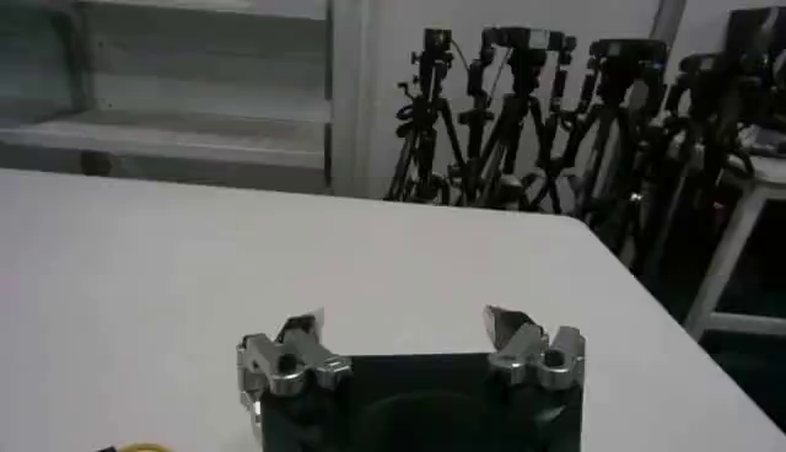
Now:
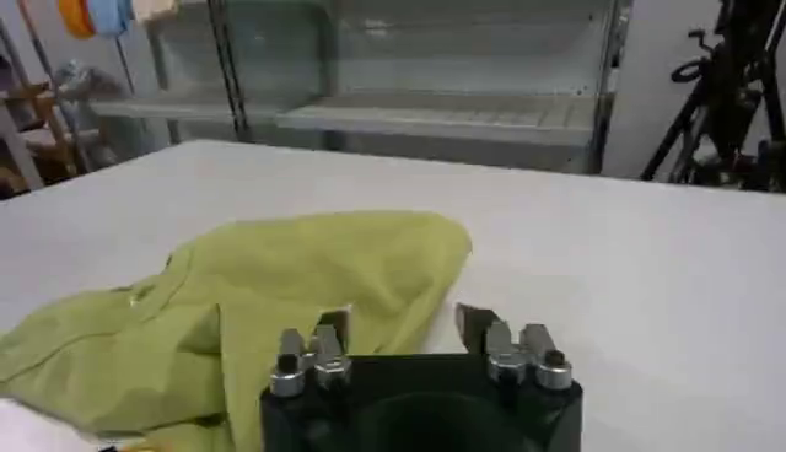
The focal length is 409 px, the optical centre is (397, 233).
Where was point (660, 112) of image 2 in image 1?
[399, 141]
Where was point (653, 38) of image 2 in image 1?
[389, 83]
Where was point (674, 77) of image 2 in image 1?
[399, 116]
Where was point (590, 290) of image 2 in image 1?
[218, 271]
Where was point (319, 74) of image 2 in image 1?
[70, 88]
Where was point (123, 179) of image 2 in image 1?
out of view
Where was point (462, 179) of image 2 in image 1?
[168, 196]
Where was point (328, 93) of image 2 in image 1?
[82, 109]
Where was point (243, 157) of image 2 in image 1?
out of view
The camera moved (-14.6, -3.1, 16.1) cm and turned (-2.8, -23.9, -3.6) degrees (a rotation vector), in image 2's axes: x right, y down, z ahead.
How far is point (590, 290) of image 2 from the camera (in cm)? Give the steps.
In image 1: (218, 271)
Lens distortion: small
Corrected for the turn = (218, 271) rotated by (2.8, 23.9, 3.6) degrees = (398, 243)
Parallax in x = 398 - 590 = -192 px
Pixels from centre = 398 - 397 = 1 px
Depth = (focal length * move right - pixels from centre * move ahead) / parallax = (409 * (-14.6) - 1 * 16.1) / (-192) = (-5971.4 - 16.1) / (-192) = -5987.5 / (-192) = 31.2 cm
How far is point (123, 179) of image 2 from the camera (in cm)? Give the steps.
In image 1: out of view, so can't triangulate
Depth by eye ~ 60.3 cm
